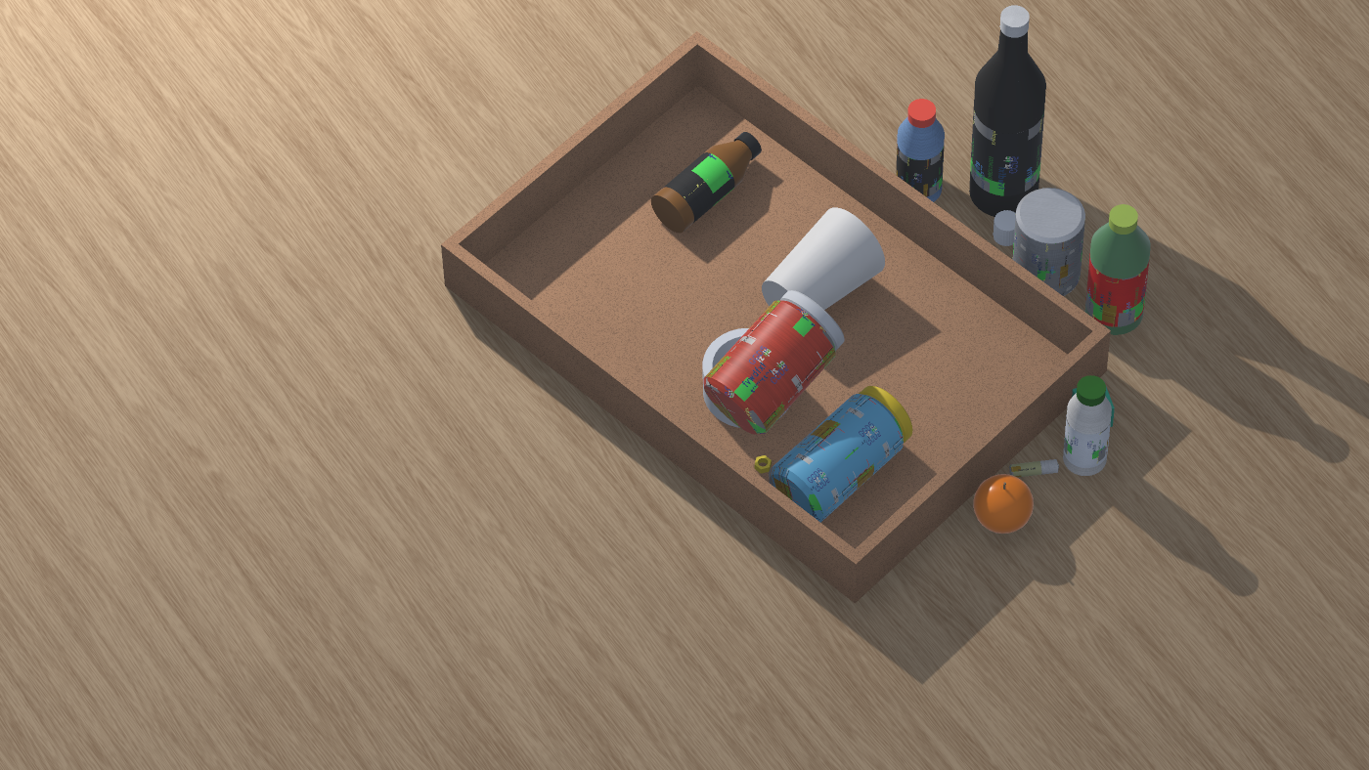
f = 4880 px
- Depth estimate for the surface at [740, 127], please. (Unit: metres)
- 5.41m
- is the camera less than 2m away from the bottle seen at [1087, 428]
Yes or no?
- No
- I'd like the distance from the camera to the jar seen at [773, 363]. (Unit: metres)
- 5.06m
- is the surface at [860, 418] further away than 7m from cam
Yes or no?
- No
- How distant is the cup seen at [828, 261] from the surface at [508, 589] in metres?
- 0.50m
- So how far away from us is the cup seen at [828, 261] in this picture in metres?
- 5.20m
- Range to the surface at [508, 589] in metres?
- 5.07m
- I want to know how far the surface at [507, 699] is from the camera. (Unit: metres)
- 4.99m
